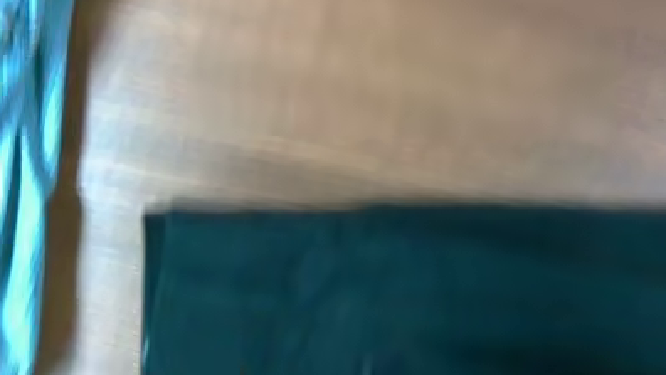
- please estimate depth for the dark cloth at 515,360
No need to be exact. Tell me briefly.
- 245mm.
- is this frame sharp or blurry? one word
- Blurry
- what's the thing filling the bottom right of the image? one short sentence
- It looks like a dark teal cloth.
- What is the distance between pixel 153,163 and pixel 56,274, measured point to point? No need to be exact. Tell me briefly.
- I get 62mm.
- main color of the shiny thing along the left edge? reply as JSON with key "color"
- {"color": "light blue"}
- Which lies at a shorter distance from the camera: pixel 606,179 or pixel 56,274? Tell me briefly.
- Should be pixel 56,274.
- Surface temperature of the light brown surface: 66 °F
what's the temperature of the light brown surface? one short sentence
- The light brown surface is at 66 °F.
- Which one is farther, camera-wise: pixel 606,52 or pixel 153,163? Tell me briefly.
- Pixel 606,52 is further.
